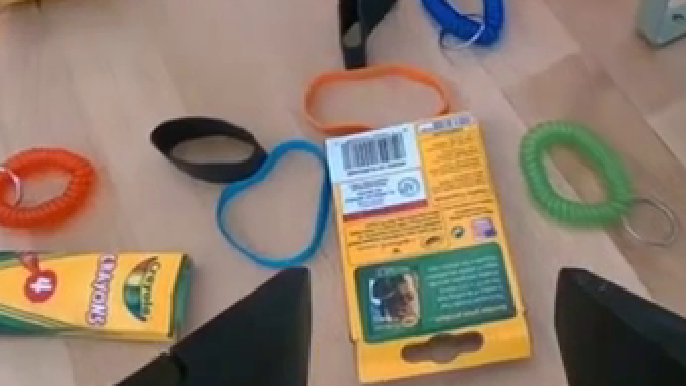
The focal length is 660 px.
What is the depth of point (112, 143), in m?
0.34
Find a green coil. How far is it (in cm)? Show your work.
Position in the image: (557, 135)
Endpoints: (524, 173), (628, 173)
Span in the image = 628 - 524 = 104 px
Physical span ~ 4.5 cm
Depth = focal length * physical span / span in the image = 660 * 4.5 / 104 = 28.6 cm
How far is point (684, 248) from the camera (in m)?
0.28
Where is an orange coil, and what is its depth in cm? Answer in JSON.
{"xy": [39, 161], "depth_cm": 33.3}
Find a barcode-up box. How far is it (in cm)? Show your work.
Position in the image: (435, 299)
Endpoints: (404, 124), (445, 371)
Span in the image = sqrt((445 - 404)**2 + (371 - 124)**2) = 250 px
Physical span ~ 11.2 cm
Depth = focal length * physical span / span in the image = 660 * 11.2 / 250 = 29.6 cm
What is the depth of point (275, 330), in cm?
7.9
